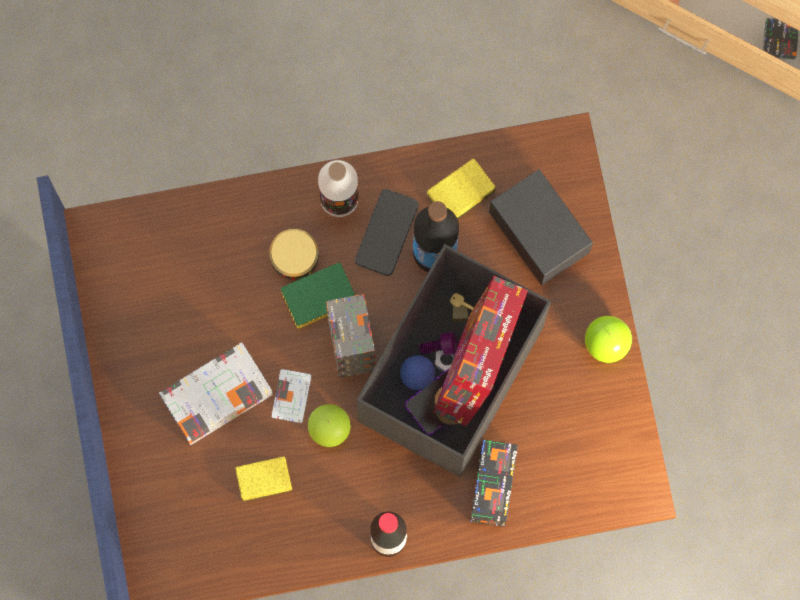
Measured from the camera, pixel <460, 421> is 4.2 m away.
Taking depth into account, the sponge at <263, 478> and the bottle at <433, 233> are 0.5 m apart.
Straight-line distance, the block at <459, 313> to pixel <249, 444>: 0.4 m.
